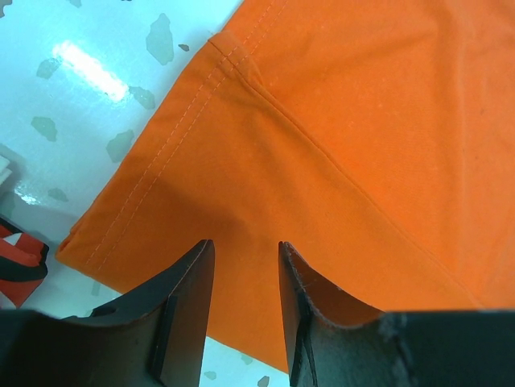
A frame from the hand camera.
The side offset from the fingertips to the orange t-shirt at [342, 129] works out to six centimetres right.
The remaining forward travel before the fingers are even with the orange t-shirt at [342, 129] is eight centimetres.
